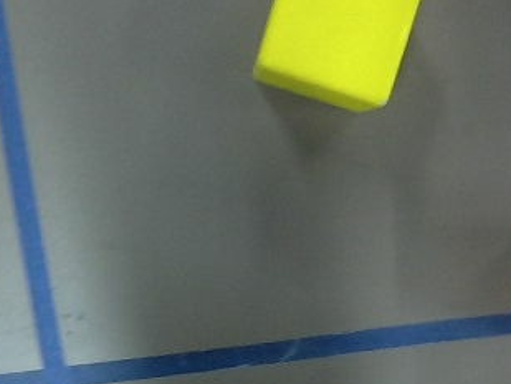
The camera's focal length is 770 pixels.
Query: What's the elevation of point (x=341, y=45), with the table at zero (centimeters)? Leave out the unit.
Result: 5.0
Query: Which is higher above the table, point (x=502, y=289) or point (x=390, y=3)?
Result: point (x=390, y=3)
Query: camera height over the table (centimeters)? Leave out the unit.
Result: 33.1
